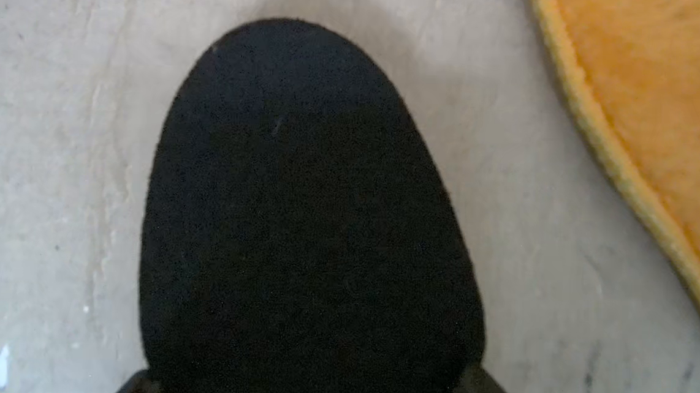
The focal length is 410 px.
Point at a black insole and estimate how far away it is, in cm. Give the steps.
Position in the image: (314, 314)
Edge pixels: (140, 273), (472, 271)
Apparent span = sqrt((472 - 140)^2 + (273 - 271)^2) = 332 px
True span: about 7.4 cm
Depth = focal length * true span / apparent span = 410 * 7.4 / 332 = 9.1 cm
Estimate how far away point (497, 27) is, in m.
0.106
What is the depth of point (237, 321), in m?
0.089
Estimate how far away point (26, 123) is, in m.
0.100
